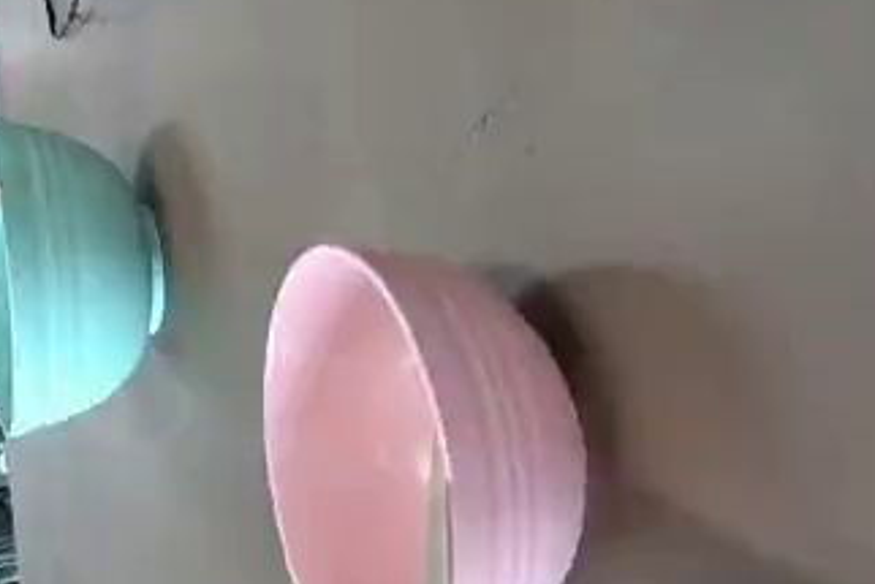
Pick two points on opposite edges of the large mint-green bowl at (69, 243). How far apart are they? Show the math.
Actual span ≈ 16.5 cm
Edge pixels: (58, 135), (83, 411)
Apparent span = √((83 − 58)² + (411 − 135)²) = 277 px
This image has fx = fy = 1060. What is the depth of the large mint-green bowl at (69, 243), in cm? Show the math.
Distance from the camera = focal length × actual span / apparent span = 1060 × 16.5 / 277 = 63.1 cm
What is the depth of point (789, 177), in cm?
20.4
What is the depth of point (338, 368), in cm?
31.8
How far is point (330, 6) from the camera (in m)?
0.396
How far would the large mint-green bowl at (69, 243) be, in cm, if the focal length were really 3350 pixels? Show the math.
Distance from the camera = focal length × actual span / apparent span = 3350 × 16.5 / 277 = 199.5 cm
